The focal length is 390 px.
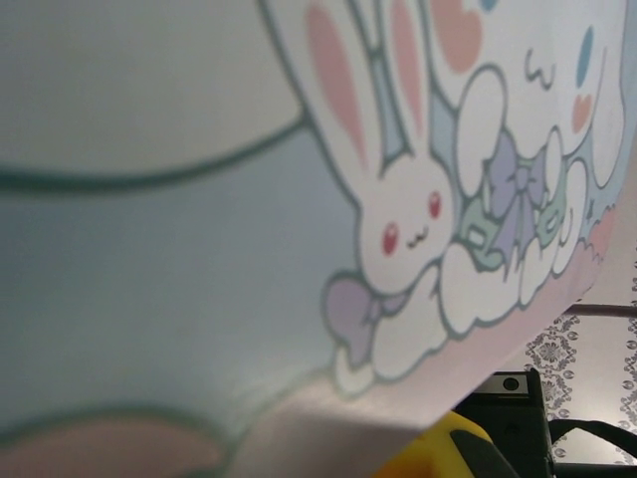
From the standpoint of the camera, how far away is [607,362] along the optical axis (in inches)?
22.91

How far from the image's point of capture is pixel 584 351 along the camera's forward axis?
58.9cm

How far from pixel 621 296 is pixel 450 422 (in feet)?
2.236

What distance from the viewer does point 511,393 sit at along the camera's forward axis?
15.8 centimetres

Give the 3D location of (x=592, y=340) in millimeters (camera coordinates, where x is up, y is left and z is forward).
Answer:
(-148, -426, 587)

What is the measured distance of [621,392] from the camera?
577mm

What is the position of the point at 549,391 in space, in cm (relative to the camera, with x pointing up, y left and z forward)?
(-23.0, -36.7, 59.7)

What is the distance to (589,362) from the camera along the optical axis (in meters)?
0.587

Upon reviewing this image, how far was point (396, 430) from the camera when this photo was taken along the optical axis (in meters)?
0.064

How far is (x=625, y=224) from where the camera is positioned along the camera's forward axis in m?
0.585

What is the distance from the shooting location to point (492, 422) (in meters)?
0.150

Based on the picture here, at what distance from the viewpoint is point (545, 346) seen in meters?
0.601

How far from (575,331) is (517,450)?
571 millimetres

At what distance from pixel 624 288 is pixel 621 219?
10.4cm

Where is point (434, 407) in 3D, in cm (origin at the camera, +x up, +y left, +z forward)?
(-3.0, -2.2, 7.0)
